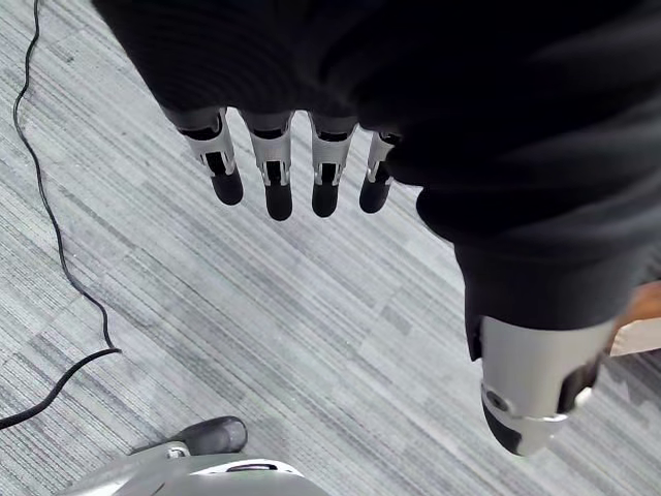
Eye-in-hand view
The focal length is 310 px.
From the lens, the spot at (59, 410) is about 0.467 m away.
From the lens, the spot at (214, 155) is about 0.137 m away.
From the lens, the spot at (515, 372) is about 0.075 m away.
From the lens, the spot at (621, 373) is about 0.705 m away.
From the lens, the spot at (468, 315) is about 0.080 m away.
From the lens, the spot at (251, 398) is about 0.533 m away.
